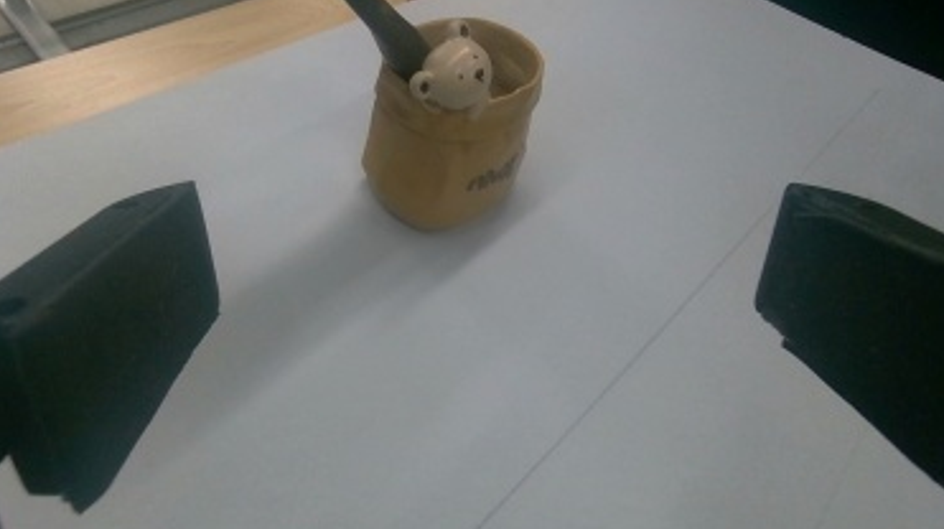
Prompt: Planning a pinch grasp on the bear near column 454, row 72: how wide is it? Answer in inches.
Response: 1.1

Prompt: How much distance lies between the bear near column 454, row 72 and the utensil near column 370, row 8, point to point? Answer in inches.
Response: 1.5

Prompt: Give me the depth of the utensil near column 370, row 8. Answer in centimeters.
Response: 20.2

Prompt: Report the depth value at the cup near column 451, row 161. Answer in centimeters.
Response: 24.8

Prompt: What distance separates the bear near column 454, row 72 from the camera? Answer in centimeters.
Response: 21.1

